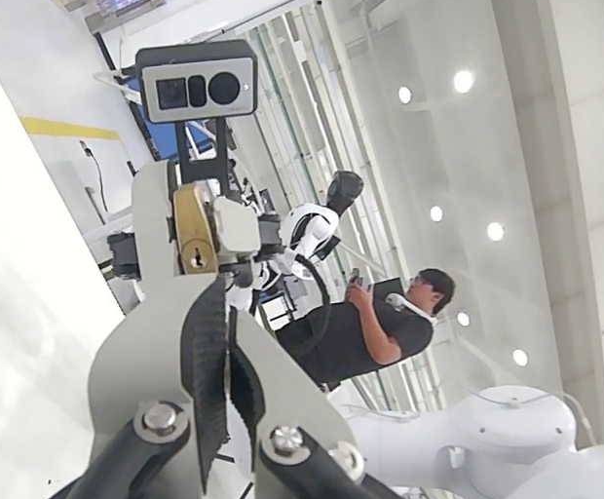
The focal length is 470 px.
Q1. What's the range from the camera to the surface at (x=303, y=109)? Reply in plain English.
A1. Around 5.94m.

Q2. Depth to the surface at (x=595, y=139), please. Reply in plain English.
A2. 3.61m or so.

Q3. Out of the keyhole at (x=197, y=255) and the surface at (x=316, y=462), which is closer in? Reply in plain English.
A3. The surface at (x=316, y=462) is closer to the camera.

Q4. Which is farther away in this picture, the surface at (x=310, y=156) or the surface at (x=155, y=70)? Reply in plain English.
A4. I think the surface at (x=310, y=156).

